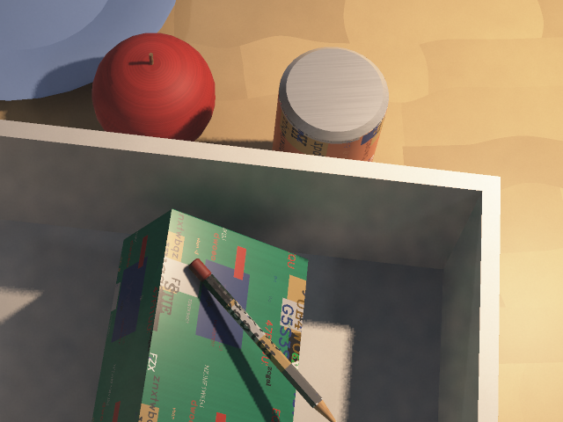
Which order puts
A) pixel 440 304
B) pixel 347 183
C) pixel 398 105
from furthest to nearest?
pixel 398 105
pixel 440 304
pixel 347 183

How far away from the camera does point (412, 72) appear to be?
2.662ft

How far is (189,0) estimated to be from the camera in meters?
0.827

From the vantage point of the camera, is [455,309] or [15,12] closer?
[455,309]

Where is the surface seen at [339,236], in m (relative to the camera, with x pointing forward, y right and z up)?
(0.711, 0.037, -0.017)

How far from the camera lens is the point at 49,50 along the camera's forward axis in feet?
2.604

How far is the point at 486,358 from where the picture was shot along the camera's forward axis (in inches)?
23.30

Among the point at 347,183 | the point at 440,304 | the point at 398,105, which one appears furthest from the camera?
the point at 398,105

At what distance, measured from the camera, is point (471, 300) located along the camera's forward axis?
0.630 metres

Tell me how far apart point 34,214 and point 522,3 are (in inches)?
15.76

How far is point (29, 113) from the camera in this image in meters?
0.777

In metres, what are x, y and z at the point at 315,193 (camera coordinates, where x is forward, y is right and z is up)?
(0.660, 0.020, 0.010)

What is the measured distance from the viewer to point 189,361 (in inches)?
24.02

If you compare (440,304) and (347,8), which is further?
(347,8)

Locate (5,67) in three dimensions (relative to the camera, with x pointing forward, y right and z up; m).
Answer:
(0.780, -0.195, 0.101)

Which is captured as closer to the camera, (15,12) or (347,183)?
(347,183)

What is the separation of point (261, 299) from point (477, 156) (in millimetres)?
220

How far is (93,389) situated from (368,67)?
0.860 feet

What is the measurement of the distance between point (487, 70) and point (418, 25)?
6.3cm

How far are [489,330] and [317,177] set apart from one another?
131mm

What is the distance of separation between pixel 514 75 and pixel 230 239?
0.284 metres

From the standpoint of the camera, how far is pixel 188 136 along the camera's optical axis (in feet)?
2.397

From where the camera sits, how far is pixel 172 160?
0.639 metres
